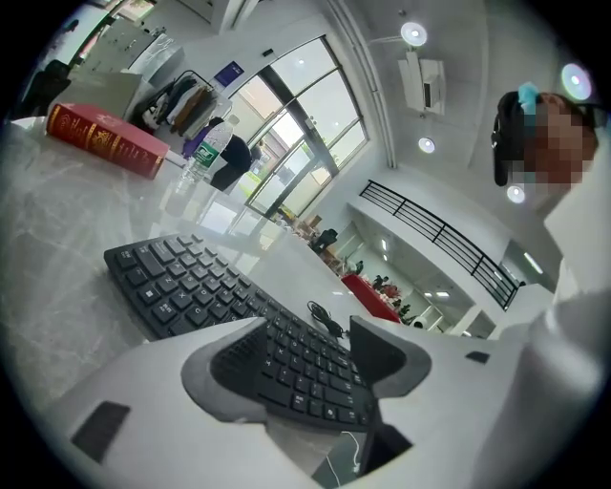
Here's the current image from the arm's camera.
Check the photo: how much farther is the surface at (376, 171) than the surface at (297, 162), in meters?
About 1.02 metres.

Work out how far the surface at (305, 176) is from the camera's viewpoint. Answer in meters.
About 3.52 metres.

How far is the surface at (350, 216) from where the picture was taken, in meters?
About 4.90 metres.

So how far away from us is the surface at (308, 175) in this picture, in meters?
About 3.54 metres.

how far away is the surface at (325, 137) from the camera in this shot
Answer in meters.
About 3.09 metres.

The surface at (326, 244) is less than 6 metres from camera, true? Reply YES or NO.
YES.

